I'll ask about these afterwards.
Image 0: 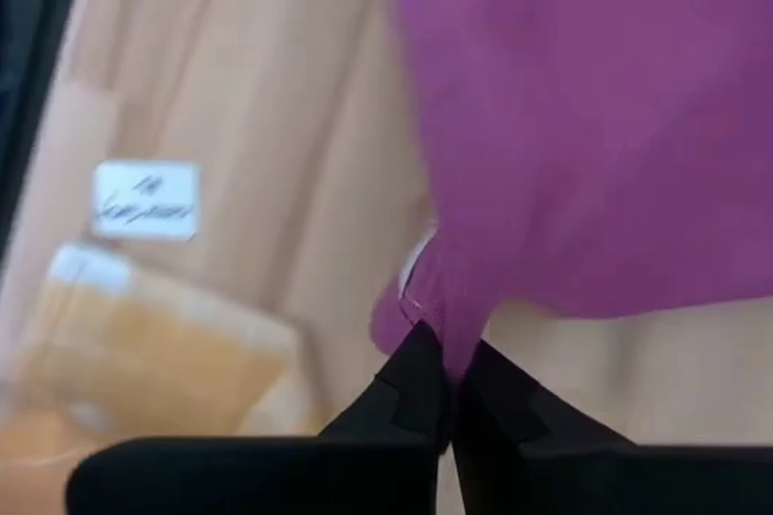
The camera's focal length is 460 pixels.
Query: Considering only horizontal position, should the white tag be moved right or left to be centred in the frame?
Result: Right
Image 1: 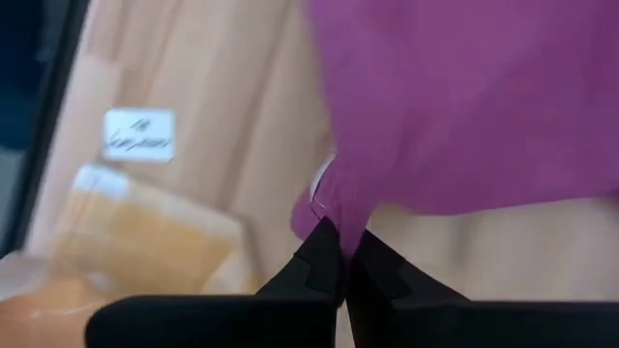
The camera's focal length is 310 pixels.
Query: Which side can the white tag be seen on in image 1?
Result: Left
